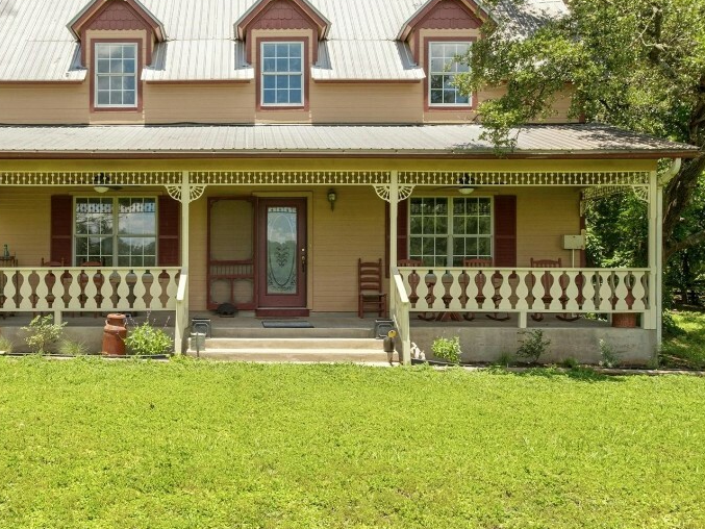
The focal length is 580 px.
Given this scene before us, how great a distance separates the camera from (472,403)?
7.07 metres

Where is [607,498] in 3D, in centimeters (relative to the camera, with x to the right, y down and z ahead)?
(190, 177, 468)

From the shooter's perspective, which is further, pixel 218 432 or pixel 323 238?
pixel 323 238

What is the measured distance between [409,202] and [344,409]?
6.20m

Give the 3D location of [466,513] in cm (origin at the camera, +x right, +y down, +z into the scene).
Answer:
(78, 176, 425)

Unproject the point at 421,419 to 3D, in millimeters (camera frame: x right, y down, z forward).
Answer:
(704, 1652, 6350)

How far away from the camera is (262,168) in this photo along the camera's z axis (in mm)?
9428

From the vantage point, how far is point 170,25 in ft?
42.4

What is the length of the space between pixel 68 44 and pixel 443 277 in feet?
31.5

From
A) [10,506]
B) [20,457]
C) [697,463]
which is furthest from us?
[697,463]

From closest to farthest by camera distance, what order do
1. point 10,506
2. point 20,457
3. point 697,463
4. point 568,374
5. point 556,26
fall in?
point 10,506, point 20,457, point 697,463, point 568,374, point 556,26

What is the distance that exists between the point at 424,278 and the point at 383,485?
5.77 meters

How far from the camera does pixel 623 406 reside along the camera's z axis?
7274 millimetres

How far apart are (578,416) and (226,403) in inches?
155

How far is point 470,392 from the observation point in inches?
300

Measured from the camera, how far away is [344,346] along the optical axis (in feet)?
31.4

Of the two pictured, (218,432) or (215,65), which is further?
(215,65)

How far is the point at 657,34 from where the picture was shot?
10214 millimetres

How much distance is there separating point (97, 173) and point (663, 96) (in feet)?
35.1

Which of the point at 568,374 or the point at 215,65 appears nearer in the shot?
the point at 568,374

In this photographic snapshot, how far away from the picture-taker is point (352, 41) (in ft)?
42.5

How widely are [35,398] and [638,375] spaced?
841cm

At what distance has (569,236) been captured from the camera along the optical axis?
12.2 metres
